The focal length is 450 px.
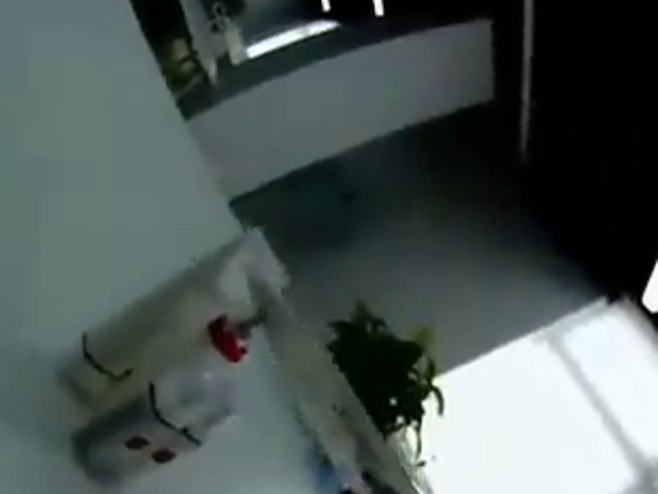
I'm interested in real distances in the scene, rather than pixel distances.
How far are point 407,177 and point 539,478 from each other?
7.894 ft

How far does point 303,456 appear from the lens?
32.42 inches

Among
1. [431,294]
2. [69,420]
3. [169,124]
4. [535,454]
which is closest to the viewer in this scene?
[69,420]

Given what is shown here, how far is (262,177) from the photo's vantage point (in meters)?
3.063

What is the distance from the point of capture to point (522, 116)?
292.9 centimetres

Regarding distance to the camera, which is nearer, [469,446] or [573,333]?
[469,446]

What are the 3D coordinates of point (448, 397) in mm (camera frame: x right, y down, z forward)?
(659, 838, 2356)

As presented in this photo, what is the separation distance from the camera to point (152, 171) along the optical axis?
722 mm

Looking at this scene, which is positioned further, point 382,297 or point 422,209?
point 422,209

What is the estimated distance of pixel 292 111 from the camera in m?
2.801

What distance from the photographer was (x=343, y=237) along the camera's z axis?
324.8 cm

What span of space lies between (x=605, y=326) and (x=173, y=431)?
2.778m

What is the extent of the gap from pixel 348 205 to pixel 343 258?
503 mm

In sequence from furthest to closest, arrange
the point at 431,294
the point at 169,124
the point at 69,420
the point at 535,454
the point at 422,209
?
the point at 422,209 → the point at 431,294 → the point at 535,454 → the point at 169,124 → the point at 69,420

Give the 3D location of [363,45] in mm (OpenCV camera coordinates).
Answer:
(142, -1278, 2656)

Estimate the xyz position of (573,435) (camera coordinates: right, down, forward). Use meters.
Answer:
(1.302, 0.996, 2.005)

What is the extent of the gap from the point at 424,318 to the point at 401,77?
1.578 m

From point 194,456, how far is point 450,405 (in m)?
2.172

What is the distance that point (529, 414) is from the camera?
216.0 cm

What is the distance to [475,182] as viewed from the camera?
132.39 inches

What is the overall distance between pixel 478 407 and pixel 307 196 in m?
2.096

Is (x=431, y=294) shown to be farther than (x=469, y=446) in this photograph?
Yes

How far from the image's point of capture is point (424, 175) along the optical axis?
11.477 ft
